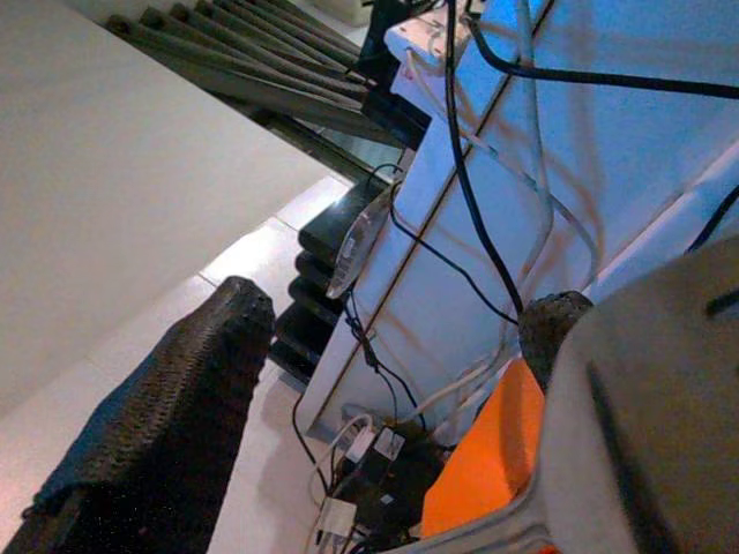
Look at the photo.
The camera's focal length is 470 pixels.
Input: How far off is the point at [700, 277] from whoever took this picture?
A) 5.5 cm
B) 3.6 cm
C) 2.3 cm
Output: A
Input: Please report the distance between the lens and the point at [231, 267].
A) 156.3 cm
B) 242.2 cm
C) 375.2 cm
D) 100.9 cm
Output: D
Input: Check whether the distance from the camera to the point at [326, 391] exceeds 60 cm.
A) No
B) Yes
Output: B
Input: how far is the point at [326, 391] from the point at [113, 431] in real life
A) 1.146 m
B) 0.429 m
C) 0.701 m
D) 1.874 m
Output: C
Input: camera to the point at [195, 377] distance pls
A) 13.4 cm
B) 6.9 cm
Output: B
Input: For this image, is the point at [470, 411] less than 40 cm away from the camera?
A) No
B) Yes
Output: A
